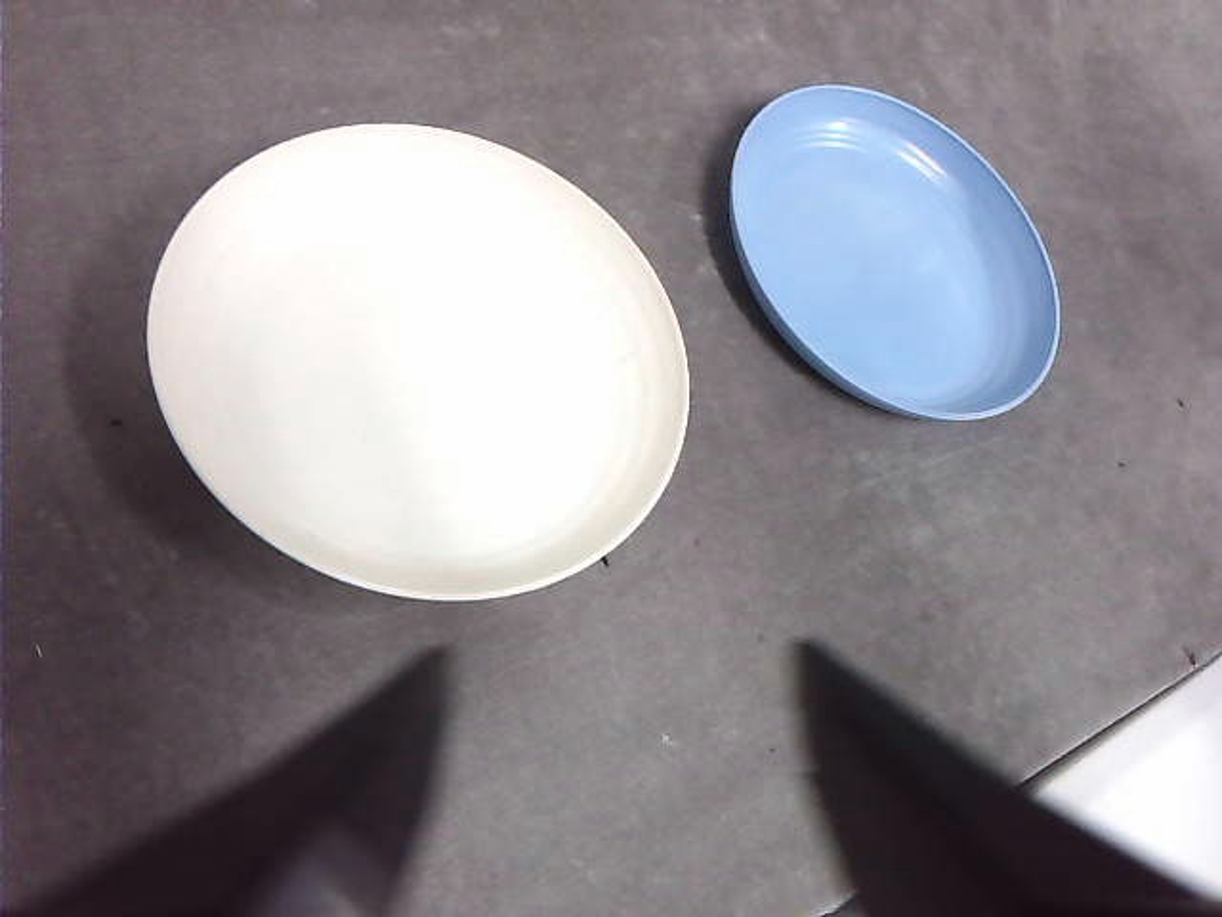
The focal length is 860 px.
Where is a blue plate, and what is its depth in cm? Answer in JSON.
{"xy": [892, 256], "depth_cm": 47.5}
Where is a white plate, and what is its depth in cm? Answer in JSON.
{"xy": [417, 362], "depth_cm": 34.5}
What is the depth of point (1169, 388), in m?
0.528
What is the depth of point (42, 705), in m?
0.263
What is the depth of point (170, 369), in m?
0.293
